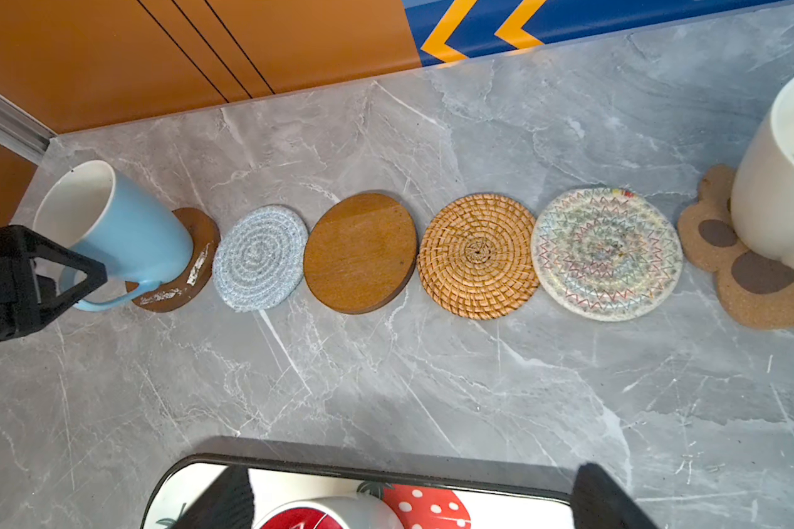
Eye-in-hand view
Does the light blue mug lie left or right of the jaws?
left
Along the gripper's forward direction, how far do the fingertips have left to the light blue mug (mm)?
around 265 millimetres
